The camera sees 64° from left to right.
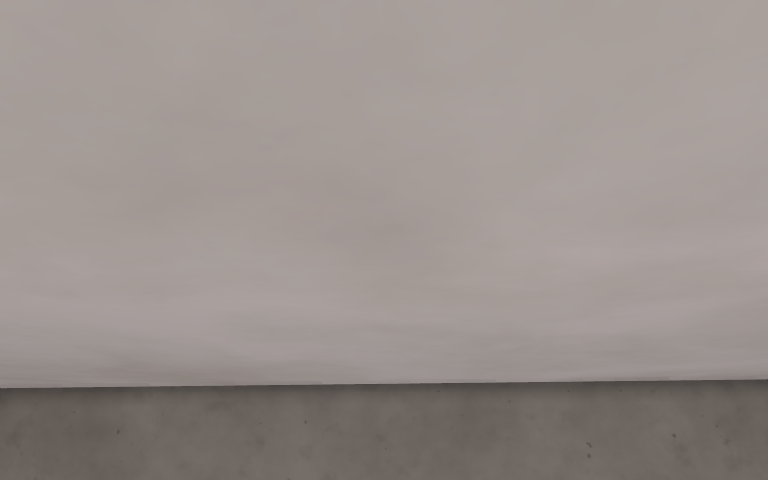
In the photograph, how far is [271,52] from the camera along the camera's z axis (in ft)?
0.872

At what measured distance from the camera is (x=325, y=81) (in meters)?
0.286

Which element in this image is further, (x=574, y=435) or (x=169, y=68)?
(x=574, y=435)

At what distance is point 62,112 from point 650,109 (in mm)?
297

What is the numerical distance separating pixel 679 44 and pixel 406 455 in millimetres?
1100

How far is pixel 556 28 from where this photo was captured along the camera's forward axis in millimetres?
253

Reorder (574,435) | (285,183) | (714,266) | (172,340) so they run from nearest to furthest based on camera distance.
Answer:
(285,183) → (714,266) → (172,340) → (574,435)

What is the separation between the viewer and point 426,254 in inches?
20.32

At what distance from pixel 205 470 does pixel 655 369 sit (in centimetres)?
89.2

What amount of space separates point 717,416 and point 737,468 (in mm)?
101

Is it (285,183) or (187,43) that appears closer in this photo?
(187,43)

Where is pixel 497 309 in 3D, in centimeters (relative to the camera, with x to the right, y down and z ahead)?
(12.9, 7.9, 69.5)

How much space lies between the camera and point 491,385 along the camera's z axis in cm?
127.5

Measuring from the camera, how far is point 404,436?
1.244 m

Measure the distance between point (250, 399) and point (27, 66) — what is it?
1.090 metres

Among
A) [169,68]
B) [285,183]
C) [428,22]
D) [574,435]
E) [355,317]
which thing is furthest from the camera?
[574,435]

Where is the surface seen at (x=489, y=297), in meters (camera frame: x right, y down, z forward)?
(0.111, 0.061, 0.646)

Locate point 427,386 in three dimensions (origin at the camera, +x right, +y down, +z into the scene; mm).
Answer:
(91, 305, 1277)

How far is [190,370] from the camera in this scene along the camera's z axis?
43.04 inches

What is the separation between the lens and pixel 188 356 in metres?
0.961

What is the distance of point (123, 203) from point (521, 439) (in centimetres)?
103.2

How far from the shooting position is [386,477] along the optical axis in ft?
3.993

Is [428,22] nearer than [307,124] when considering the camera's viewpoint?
Yes
